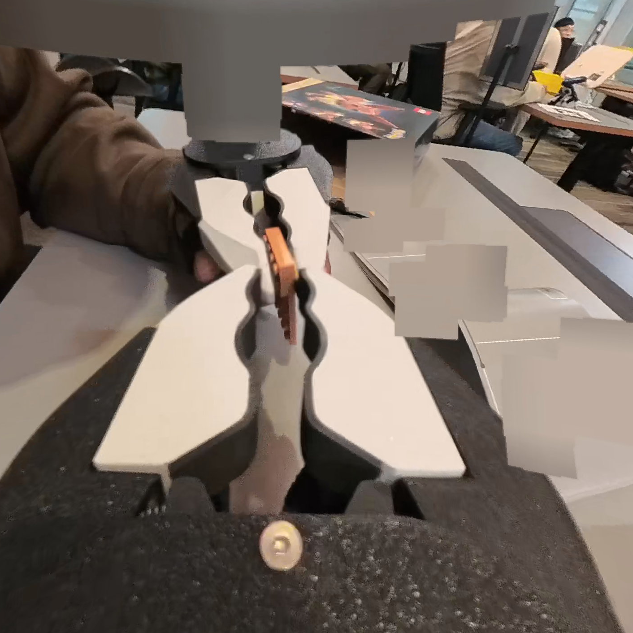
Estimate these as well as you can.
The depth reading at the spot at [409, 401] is 0.08 m.
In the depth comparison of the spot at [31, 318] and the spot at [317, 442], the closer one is the spot at [317, 442].
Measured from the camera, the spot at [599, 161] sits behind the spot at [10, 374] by 3.35 m.
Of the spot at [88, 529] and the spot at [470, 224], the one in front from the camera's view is the spot at [88, 529].
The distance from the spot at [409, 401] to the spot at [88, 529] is 0.06 m.
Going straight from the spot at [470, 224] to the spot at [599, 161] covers 4.12 m.
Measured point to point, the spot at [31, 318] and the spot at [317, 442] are 0.27 m apart.
